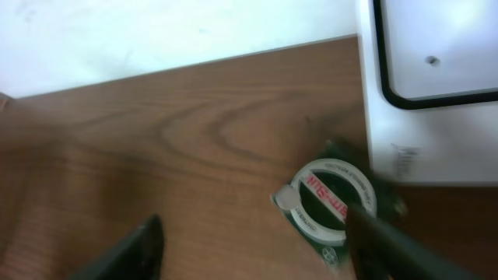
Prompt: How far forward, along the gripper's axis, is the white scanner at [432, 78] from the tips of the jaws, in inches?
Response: 2.3 inches

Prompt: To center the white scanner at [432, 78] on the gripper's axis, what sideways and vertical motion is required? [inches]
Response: right by 3.8 inches; up by 1.8 inches

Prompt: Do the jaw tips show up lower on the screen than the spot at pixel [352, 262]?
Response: no

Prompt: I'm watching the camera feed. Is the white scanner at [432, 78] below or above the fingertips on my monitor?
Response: above

